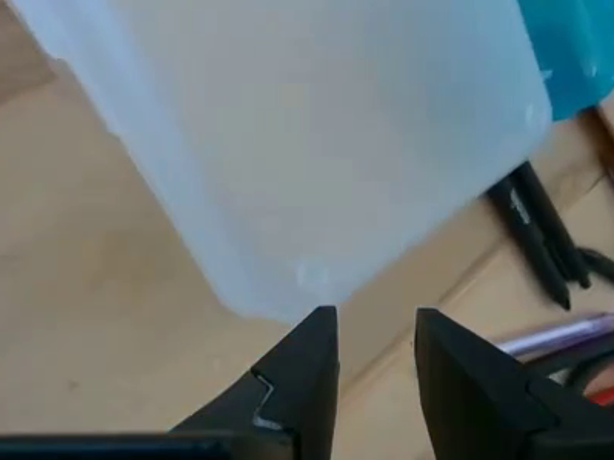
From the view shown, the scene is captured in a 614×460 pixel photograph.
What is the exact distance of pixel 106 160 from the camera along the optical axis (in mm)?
158

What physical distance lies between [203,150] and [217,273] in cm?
4.3

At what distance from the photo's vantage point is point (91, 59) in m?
0.150

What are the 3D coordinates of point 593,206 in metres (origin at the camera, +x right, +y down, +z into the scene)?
(0.159, -0.013, 0.268)

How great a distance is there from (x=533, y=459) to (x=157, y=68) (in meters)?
0.139

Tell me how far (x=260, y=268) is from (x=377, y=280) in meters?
0.061

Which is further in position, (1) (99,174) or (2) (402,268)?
(2) (402,268)

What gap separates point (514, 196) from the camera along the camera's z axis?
0.762 feet

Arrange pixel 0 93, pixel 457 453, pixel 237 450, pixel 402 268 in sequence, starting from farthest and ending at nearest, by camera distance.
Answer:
1. pixel 402 268
2. pixel 0 93
3. pixel 457 453
4. pixel 237 450

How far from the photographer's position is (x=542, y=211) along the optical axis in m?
0.240

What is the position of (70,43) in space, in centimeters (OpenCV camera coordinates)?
(-6.9, -5.4, 14.9)

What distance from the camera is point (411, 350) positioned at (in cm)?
21.7

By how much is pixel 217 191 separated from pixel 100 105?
4.3 cm

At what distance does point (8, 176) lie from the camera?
147 millimetres

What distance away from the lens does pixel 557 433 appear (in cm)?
5.5

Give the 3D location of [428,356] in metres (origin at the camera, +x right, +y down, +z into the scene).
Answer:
(0.023, 0.024, 0.092)

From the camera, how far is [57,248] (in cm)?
15.3

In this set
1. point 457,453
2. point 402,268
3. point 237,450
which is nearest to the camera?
point 237,450

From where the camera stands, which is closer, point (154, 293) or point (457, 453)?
point (457, 453)

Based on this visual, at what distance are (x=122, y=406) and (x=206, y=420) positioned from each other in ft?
0.393

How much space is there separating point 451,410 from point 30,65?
145mm

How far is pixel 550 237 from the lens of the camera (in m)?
0.246
